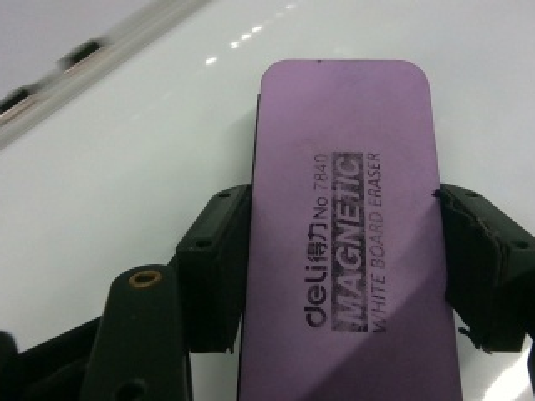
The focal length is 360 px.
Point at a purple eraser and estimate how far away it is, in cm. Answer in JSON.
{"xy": [350, 326], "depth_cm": 7.7}
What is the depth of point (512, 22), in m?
0.147
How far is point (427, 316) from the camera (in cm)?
7.8
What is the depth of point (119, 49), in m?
0.154
